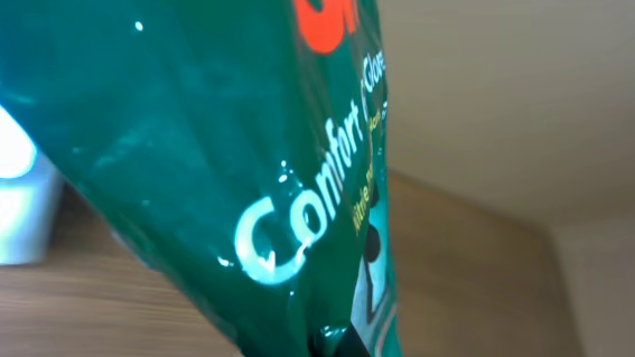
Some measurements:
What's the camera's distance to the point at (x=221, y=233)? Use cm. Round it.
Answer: It's about 6cm away.
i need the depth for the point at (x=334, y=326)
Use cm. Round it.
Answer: 8cm, roughly.
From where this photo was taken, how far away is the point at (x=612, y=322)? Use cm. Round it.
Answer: The point at (x=612, y=322) sits about 53cm away.
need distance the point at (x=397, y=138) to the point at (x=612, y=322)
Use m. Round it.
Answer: That's roughly 0.46m.
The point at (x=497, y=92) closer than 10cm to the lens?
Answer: no
